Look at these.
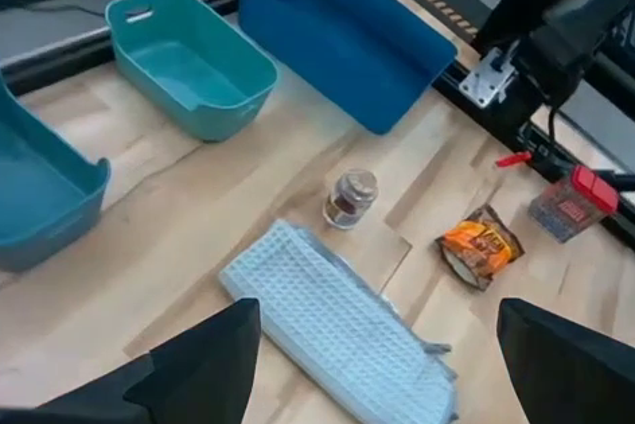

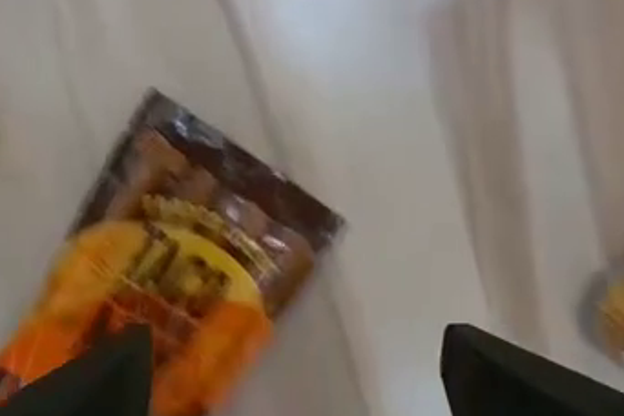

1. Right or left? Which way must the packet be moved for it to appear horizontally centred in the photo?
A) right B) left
A)
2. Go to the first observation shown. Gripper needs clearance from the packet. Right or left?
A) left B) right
A)
